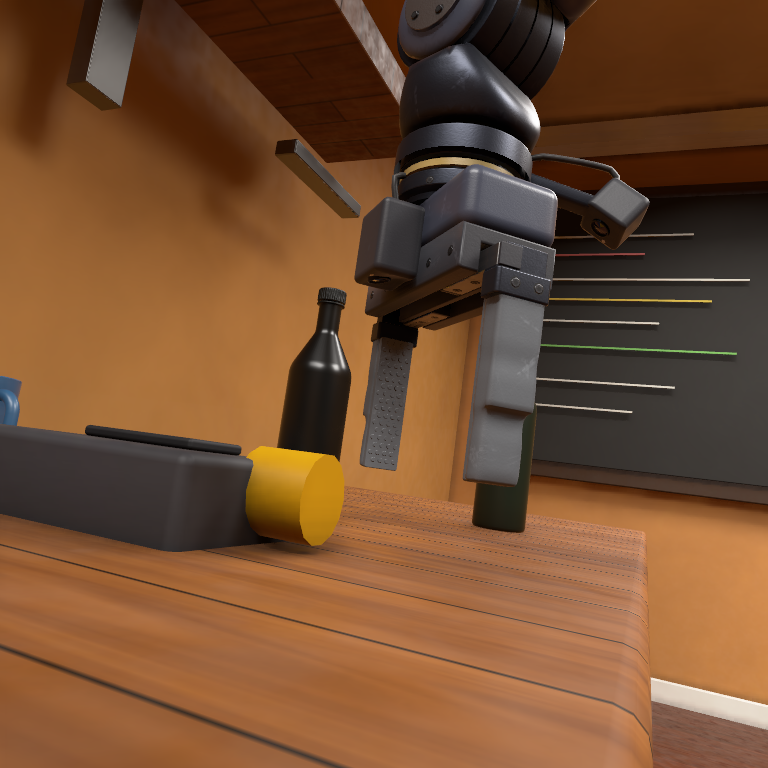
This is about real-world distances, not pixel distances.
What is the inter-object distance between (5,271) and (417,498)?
3.298 ft

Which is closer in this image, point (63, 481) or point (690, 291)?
point (63, 481)

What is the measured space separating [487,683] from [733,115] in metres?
4.013

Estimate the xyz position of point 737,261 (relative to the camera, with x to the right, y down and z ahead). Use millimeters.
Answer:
(1891, -655, 3330)

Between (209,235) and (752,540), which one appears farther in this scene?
(752,540)

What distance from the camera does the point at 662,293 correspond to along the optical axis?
3447mm

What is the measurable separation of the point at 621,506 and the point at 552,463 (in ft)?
1.405

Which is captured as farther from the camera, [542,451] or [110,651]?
[542,451]

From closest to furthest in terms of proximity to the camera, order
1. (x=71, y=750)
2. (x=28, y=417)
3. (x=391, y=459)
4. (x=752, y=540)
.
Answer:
(x=71, y=750)
(x=391, y=459)
(x=28, y=417)
(x=752, y=540)

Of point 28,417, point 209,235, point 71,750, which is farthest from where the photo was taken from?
point 209,235

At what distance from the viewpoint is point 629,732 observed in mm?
169

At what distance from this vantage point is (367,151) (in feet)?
5.801

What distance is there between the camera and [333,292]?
0.652 metres

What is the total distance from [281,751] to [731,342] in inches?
144.05

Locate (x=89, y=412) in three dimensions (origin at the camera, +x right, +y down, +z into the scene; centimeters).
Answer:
(-63.0, 6.1, 133.3)

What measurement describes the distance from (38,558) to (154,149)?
4.522 feet

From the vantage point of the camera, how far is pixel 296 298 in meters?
2.056

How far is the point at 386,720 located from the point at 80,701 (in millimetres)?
70

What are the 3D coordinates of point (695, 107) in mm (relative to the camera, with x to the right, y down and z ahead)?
(1749, -1553, 3496)

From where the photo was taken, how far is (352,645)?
21.0 cm

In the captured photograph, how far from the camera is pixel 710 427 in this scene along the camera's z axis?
3.240m

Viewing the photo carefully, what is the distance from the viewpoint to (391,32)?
2.583 m

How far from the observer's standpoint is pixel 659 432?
3.328 m
